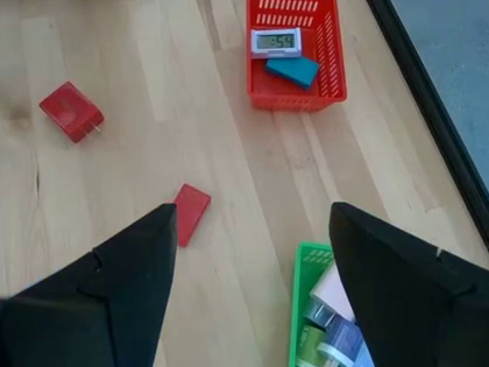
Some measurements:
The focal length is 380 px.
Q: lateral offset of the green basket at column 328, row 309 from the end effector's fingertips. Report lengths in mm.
Maybe 90 mm to the right.
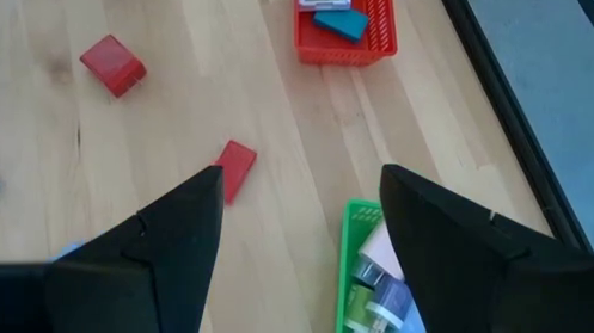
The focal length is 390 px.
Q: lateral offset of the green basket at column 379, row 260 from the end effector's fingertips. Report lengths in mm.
Maybe 88 mm to the right.
